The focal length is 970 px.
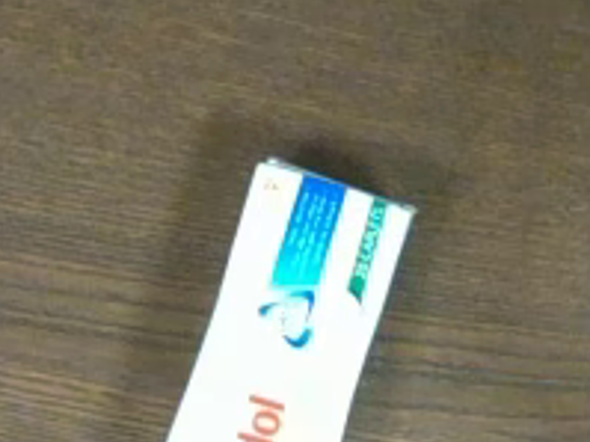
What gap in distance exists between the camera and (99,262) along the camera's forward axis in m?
0.32

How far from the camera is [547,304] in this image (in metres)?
0.33

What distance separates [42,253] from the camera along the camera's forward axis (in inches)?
12.62

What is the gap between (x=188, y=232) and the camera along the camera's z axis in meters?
0.32

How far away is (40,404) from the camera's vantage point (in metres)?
0.31

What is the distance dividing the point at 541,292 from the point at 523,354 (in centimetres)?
2.2

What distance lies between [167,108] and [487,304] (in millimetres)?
127

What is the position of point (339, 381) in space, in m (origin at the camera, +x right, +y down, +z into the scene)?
(0.014, 0.047, 0.289)

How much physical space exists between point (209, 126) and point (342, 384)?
0.329 ft

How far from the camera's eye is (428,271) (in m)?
0.33

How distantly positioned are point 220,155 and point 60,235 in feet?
0.19

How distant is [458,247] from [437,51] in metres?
0.07

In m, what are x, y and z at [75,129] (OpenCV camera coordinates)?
(-0.072, -0.031, 0.328)

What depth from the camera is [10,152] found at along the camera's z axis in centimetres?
32.6

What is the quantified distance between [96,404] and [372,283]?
95 millimetres

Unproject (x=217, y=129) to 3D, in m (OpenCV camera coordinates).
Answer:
(-0.025, -0.032, 0.331)

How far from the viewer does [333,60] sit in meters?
0.34

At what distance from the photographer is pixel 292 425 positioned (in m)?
0.29
